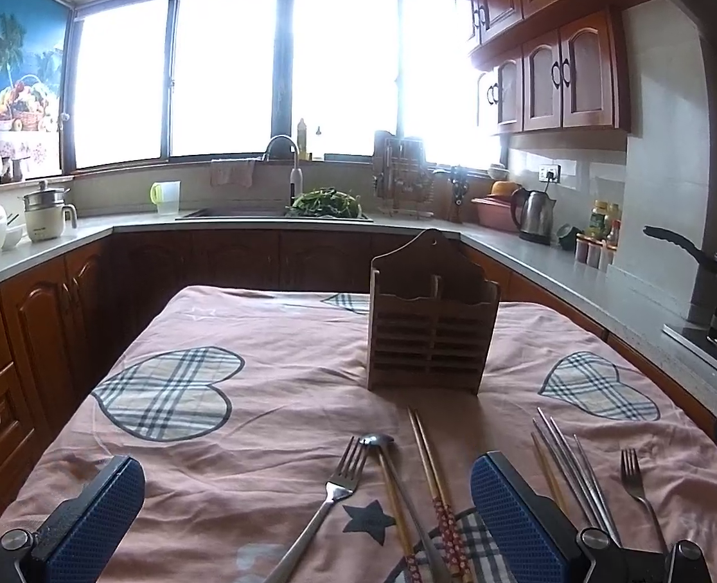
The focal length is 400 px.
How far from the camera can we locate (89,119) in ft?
6.140

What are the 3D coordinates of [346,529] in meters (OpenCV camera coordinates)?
(-0.004, 0.171, 0.252)

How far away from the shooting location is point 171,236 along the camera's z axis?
1432 millimetres

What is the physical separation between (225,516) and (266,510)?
0.102ft

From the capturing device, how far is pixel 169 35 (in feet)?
5.897

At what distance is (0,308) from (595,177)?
2.124 meters

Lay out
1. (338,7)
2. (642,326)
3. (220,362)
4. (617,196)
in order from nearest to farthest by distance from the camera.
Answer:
(220,362) < (642,326) < (617,196) < (338,7)

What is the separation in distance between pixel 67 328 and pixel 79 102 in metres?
1.687

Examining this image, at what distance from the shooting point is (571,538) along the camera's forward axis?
6.3 cm

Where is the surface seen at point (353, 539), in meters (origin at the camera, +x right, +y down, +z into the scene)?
(0.001, 0.175, 0.243)

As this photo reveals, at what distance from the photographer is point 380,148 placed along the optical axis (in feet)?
6.033

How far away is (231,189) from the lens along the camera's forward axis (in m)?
1.925

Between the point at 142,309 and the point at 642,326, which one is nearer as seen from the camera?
the point at 642,326

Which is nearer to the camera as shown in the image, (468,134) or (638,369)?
(638,369)

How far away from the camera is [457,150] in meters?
2.175

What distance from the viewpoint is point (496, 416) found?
419 millimetres

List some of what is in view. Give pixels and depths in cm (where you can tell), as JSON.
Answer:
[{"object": "spoon", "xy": [408, 505], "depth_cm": 28.2}, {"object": "sink", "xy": [272, 213]}, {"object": "pink cloth", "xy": [209, 439], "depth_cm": 32.7}, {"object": "slotted wooden utensil holder", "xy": [430, 319], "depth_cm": 43.9}, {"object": "fork", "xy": [317, 524], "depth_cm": 25.3}]

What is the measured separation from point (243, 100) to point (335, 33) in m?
0.671
